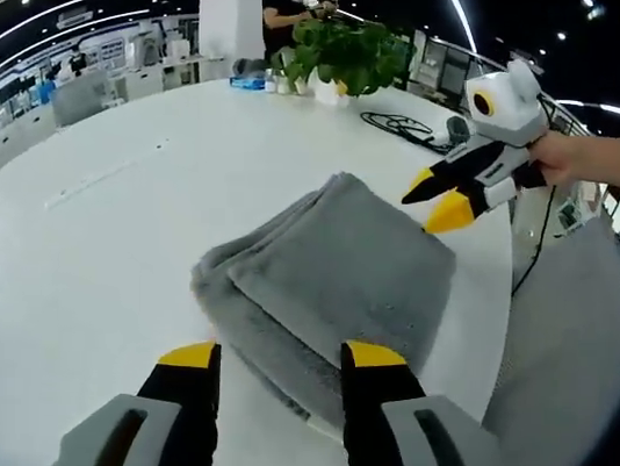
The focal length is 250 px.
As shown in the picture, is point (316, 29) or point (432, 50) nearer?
point (316, 29)

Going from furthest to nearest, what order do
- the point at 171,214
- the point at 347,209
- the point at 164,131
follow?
the point at 164,131
the point at 171,214
the point at 347,209

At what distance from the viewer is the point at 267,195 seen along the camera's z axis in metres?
0.297

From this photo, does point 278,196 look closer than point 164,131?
Yes

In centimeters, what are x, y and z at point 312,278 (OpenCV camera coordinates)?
(0.2, 3.2, 17.0)

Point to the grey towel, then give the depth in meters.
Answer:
[329,275], 0.174 meters

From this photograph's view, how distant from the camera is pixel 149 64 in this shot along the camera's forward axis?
2.056 meters

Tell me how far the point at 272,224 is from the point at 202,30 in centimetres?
376.5

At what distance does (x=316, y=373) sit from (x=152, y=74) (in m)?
2.766

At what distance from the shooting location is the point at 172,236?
0.741 ft

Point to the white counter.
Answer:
(79, 253)

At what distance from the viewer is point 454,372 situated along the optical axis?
6.40 inches

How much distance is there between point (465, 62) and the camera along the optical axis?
3.843 meters

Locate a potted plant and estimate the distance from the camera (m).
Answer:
[345,55], 0.526 m

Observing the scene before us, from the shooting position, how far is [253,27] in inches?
83.39

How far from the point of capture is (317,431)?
0.124 meters

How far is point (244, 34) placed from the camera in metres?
2.113

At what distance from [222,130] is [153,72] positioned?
232.5cm

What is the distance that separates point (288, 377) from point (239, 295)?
6.2 centimetres

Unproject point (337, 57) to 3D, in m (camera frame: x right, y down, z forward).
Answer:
(0.082, -0.467, 0.535)
